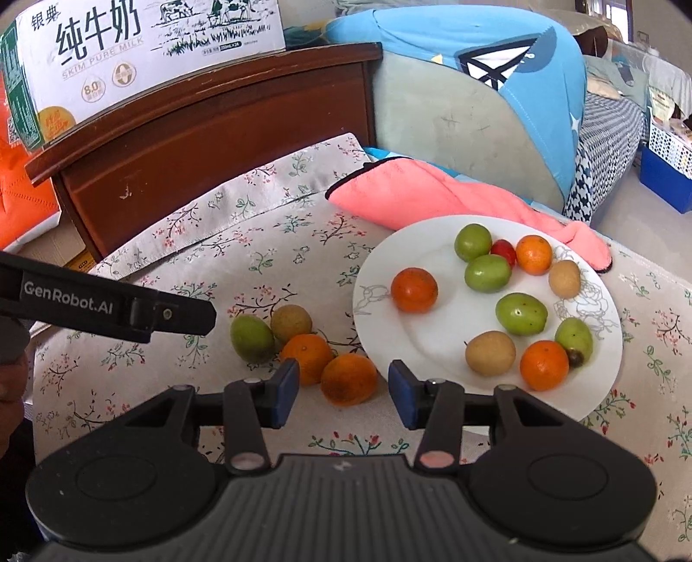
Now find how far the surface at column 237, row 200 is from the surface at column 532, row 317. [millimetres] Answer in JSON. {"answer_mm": 329}
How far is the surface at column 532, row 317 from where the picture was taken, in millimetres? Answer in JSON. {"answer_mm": 176}
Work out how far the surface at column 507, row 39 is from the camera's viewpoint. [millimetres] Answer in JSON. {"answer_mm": 240}
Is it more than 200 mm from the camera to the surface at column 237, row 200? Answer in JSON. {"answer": true}
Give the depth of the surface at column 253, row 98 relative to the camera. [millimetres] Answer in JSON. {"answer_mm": 332}
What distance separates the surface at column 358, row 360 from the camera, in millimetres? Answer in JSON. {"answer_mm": 169}
